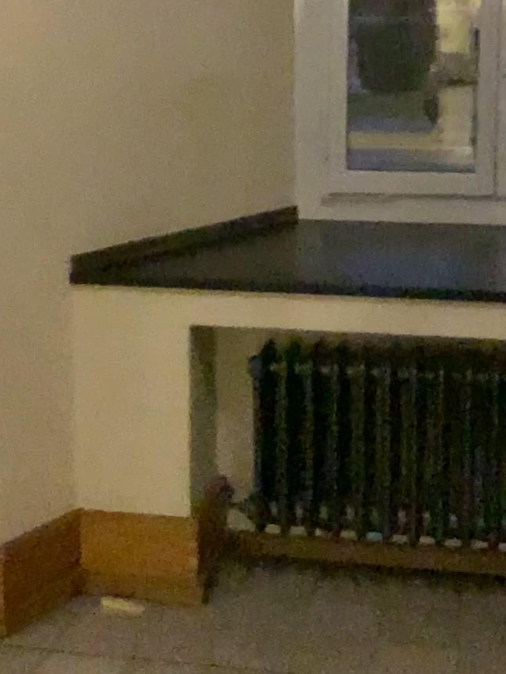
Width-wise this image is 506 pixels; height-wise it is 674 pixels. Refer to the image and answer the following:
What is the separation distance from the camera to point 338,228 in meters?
4.14

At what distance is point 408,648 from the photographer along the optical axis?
322 cm

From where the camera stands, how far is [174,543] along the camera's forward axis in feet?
11.4

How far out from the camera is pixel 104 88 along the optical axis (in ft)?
11.2

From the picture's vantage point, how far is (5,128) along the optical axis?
3092 millimetres

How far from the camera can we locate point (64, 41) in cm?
326

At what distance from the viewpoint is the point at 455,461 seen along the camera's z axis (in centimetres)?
355

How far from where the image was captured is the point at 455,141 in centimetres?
412

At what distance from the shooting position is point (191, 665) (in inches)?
123
